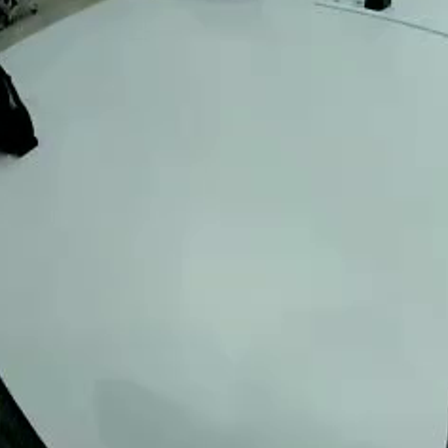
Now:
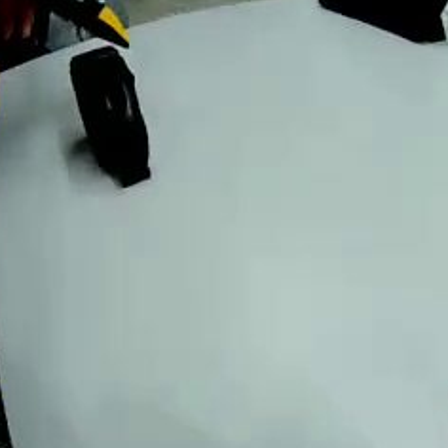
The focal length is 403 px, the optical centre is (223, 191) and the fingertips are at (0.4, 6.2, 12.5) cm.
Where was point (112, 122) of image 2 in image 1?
[1, 113]
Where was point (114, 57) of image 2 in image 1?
out of view
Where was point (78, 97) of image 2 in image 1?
out of view
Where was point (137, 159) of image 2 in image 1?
[26, 133]
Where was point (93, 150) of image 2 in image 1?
out of view
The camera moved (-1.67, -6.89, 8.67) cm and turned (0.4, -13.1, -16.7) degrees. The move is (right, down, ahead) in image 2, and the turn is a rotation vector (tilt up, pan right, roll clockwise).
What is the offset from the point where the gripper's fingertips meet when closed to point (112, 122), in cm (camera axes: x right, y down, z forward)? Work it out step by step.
Match in image 1: (1, 113)
Lens distortion: too large to triangulate
Estimated depth ~ 29.1 cm
Right of the camera ~ -8.3 cm
Down from the camera ~ -5.2 cm
From the fingertips = (right, down, depth) - fingertips = (-8.3, -5.2, 29.1) - (0.4, 6.2, 12.5) = (-8.7, -11.4, 16.6) cm
Between the fingers? no
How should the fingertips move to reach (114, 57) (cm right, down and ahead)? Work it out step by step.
Match in image 1: out of view, so can't triangulate
Estimated depth ~ 30.4 cm
Right of the camera ~ -8.8 cm
Down from the camera ~ -10.8 cm
From the fingertips = (right, down, depth) - fingertips = (-8.8, -10.8, 30.4) - (0.4, 6.2, 12.5) = (-9.2, -17.0, 17.9) cm
Between the fingers? no
